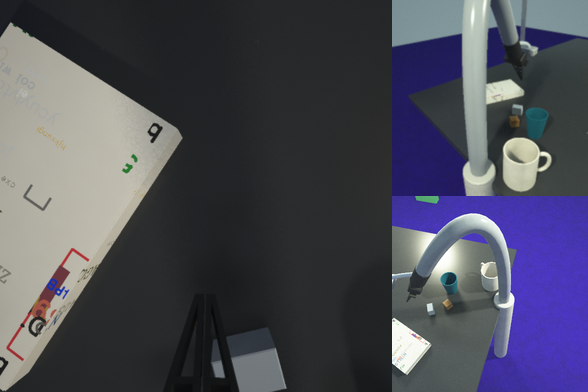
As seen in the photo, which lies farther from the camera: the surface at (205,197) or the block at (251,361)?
The surface at (205,197)

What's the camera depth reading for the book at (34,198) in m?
Approx. 0.208 m

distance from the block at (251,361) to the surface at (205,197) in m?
Approx. 0.106 m

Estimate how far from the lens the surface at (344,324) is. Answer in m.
Approx. 0.210 m

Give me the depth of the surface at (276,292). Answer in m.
Approx. 0.215 m

